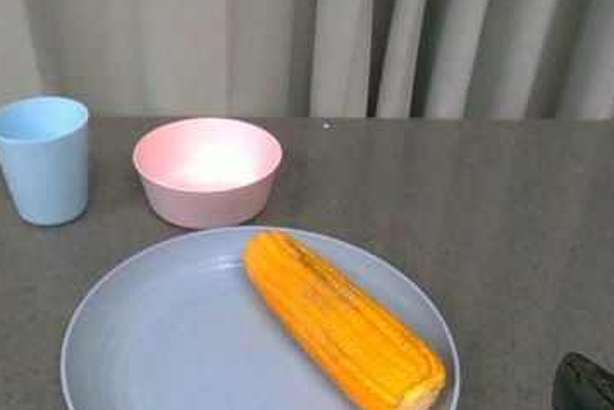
Operator: How far must the end effector travel sideways and vertically to aim directly at the plate located at (190, 390)? Answer in mm.
Robot: Left by 22 mm, down by 215 mm
Operator: how far ahead along the gripper direction is the plate located at (190, 390)
Answer in mm.
Robot: 220 mm
